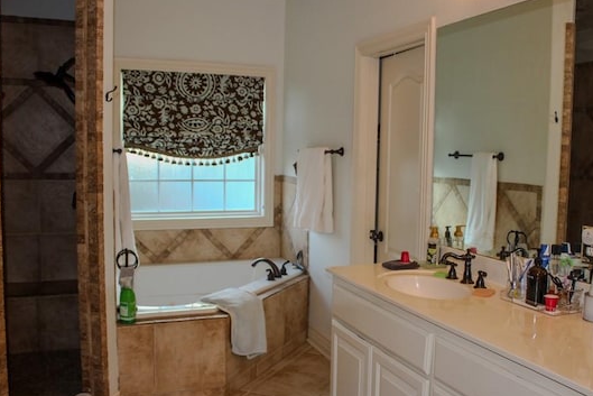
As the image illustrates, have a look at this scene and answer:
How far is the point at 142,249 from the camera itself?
4420 millimetres

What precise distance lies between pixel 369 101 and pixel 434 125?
70 centimetres

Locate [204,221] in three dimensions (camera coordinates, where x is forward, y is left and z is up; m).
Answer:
(4.59, 0.73, -0.19)

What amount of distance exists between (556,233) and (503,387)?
710 millimetres

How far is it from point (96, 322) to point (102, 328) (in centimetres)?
4

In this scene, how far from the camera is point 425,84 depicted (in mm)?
2660

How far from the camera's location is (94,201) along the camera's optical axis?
9.24 ft

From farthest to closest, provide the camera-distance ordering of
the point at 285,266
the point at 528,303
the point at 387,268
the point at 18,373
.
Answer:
the point at 285,266 > the point at 18,373 > the point at 387,268 > the point at 528,303

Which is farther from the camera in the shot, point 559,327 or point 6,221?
point 6,221

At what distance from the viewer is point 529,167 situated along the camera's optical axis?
215cm

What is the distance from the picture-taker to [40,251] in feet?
12.5

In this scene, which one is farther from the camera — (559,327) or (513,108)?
(513,108)

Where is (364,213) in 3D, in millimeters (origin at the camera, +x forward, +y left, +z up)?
(3357, -401, -92)

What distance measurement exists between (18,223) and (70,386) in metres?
1.19

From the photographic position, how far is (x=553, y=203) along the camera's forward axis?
2.02 meters

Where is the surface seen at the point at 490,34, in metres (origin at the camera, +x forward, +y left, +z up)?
(2.32, -0.79, 0.67)

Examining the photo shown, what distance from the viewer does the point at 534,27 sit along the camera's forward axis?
83.3 inches

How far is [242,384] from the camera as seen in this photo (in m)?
3.38

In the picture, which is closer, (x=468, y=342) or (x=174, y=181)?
(x=468, y=342)

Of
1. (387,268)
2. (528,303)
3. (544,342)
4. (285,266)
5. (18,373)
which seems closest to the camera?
(544,342)

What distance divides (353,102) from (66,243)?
2.08 m

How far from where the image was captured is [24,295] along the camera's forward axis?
372cm

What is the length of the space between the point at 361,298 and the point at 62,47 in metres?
2.66
